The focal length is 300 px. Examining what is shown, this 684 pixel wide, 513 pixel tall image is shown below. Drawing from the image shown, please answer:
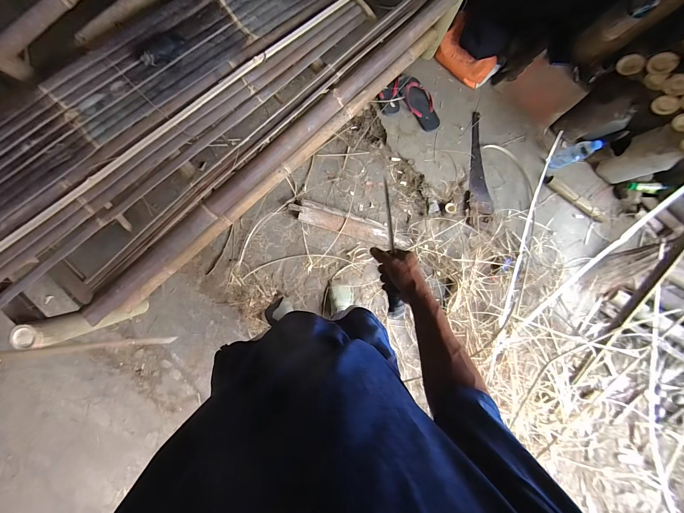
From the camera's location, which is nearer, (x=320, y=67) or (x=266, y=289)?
(x=320, y=67)

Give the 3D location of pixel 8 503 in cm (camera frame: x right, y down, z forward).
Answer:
(-128.0, 94.8, 114.7)

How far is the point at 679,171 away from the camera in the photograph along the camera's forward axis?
3.833ft

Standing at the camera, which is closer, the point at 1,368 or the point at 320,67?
the point at 320,67

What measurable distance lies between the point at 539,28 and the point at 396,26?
2.077ft

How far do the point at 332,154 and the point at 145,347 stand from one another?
3.664 feet

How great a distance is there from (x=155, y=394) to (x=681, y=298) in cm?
218.7

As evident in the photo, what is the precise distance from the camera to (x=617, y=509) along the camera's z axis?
47.28 inches

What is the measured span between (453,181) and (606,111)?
554 millimetres

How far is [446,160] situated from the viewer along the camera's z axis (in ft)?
4.17

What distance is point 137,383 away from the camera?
4.006 feet

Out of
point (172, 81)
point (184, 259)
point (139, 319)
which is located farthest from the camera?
point (139, 319)

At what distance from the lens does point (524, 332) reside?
1136 mm

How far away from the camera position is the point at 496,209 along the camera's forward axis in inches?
50.14

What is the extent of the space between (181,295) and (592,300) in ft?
5.70

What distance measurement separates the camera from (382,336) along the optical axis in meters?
0.57

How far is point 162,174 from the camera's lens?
2.873 feet

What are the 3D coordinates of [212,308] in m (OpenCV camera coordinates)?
(-0.538, 0.215, 1.247)

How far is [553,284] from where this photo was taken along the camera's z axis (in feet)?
4.09

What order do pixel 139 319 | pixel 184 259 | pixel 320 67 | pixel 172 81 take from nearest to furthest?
pixel 172 81, pixel 320 67, pixel 184 259, pixel 139 319

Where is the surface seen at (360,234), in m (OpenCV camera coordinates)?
(0.078, -0.090, 1.249)

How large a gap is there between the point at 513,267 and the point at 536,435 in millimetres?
708
